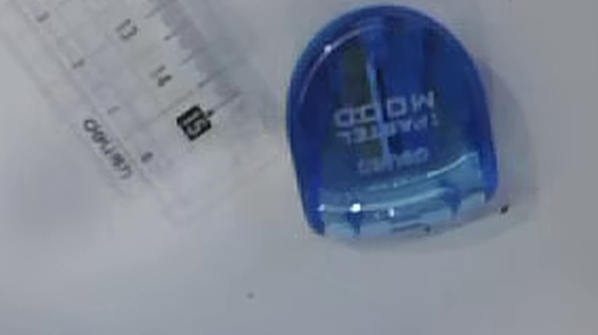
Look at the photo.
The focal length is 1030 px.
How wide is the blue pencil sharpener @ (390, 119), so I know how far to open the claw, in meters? 0.035
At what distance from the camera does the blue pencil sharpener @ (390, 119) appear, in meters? 0.180
